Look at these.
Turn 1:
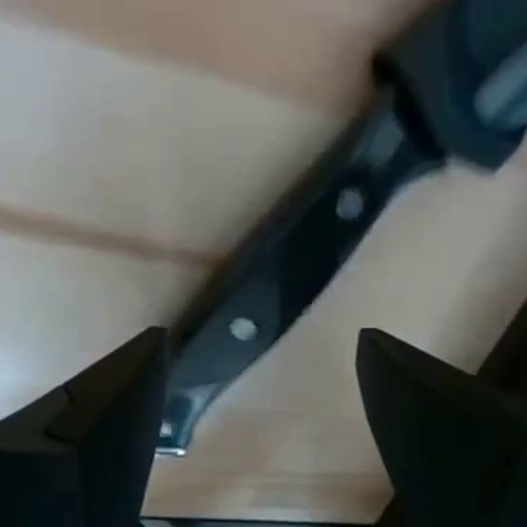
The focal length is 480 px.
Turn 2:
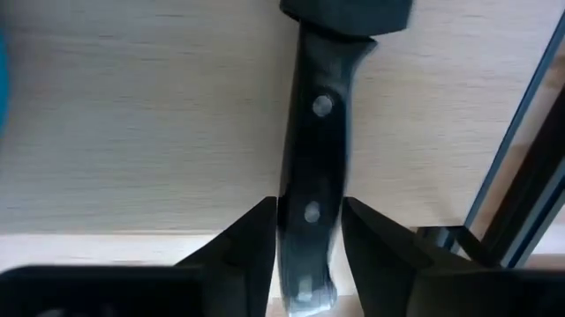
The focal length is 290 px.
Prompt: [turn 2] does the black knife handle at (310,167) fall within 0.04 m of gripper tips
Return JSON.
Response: {"estimate": true}

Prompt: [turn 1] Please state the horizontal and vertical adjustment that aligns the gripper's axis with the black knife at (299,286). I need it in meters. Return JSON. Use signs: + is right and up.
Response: {"right_m": 0.008, "up_m": 0.012}

